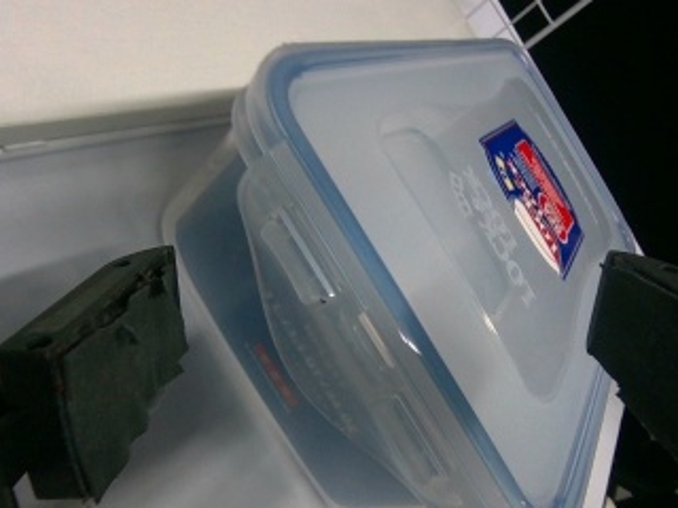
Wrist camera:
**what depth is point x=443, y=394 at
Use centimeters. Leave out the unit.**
8.7

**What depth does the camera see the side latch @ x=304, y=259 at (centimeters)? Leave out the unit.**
9.0

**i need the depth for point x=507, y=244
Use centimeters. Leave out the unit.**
13.0

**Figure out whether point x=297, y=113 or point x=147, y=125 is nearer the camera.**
point x=297, y=113

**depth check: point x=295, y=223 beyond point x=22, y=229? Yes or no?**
No

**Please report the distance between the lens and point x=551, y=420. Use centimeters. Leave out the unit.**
11.4

